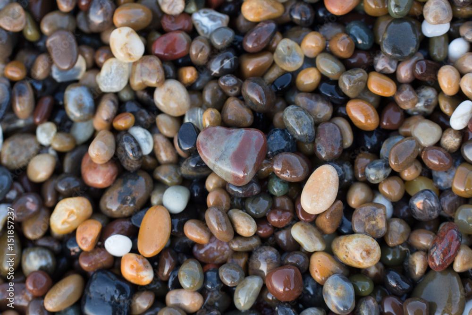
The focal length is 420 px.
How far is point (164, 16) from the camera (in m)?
0.223
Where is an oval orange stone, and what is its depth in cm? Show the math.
Position in the image: (154, 231)
Edges: (146, 256), (161, 206)
Span in pixels = √((161 - 146)² + (256 - 206)²) = 52 px
Real span ≈ 2.5 cm
Depth = focal length · real span / span in pixels = 420 · 2.5 / 52 = 20.2 cm
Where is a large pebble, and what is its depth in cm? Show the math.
Position in the image: (356, 250)
Edges: (331, 244), (380, 255)
Span in pixels = √((380 - 331)² + (255 - 244)²) = 50 px
Real span ≈ 2.2 cm
Depth = focal length · real span / span in pixels = 420 · 2.2 / 50 = 18.5 cm
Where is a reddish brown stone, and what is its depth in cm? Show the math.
Position in the image: (444, 247)
Edges: (434, 269), (455, 223)
Span in pixels = √((455 - 434)² + (269 - 223)²) = 51 px
Real span ≈ 2.1 cm
Depth = focal length · real span / span in pixels = 420 · 2.1 / 51 = 17.3 cm
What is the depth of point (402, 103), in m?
0.203
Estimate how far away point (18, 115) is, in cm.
21.8
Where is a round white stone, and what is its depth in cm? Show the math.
Position in the image: (126, 45)
Edges: (114, 29), (138, 59)
Span in pixels = √((138 - 114)² + (59 - 29)²) = 38 px
Real span ≈ 1.9 cm
Depth = focal length · real span / span in pixels = 420 · 1.9 / 38 = 21.0 cm
